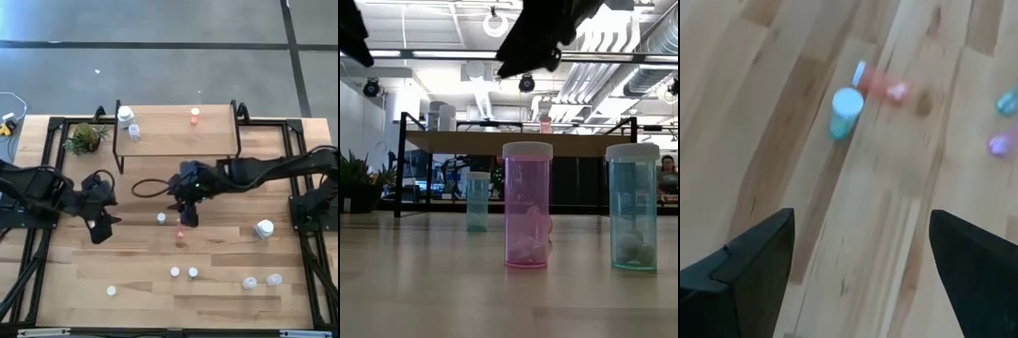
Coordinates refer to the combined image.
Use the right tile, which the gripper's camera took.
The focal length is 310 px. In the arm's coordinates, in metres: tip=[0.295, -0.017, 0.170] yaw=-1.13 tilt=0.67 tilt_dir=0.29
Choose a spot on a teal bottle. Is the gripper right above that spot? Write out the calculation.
Teal bottle: pixel (843, 111)
Spot straight below the gripper: (829, 253)
Offset right in the picture ~ 0.006 m
Offset up in the picture ~ 0.114 m
Picture right, in the arm's axes = (cos(yaw), sin(yaw)) = (cos(-1.13), sin(-1.13)) = (0.427, -0.904)
Picture up, in the arm's axes = (-sin(yaw), cos(yaw)) = (0.904, 0.427)
Move = offset right * picture right + offset up * picture up = 0.006 * (0.427, -0.904) + 0.114 * (0.904, 0.427) = (0.106, 0.043) m
New position = tip + move = (0.295, -0.017) + (0.106, 0.043) = (0.401, 0.026) m
Distance to move = sqrt(0.106**2 + 0.043**2) = 0.114 m
Lined up (within 0.02 m)? 0.114 >= 0.02, so no
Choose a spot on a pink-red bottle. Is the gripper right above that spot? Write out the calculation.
Pink-red bottle: pixel (885, 84)
Spot straight below the gripper: (829, 253)
Offset right in the picture ~ 0.060 m
Offset up in the picture ~ 0.184 m
Picture right, in the arm's axes = (cos(yaw), sin(yaw)) = (cos(-1.13), sin(-1.13)) = (0.427, -0.904)
Picture up, in the arm's axes = (-sin(yaw), cos(yaw)) = (0.904, 0.427)
Move = offset right * picture right + offset up * picture up = 0.060 * (0.427, -0.904) + 0.184 * (0.904, 0.427) = (0.192, 0.024) m
New position = tip + move = (0.295, -0.017) + (0.192, 0.024) = (0.487, 0.007) m
Distance to move = sqrt(0.192**2 + 0.024**2) = 0.193 m
Lined up (within 0.02 m)? 0.193 >= 0.02, so no
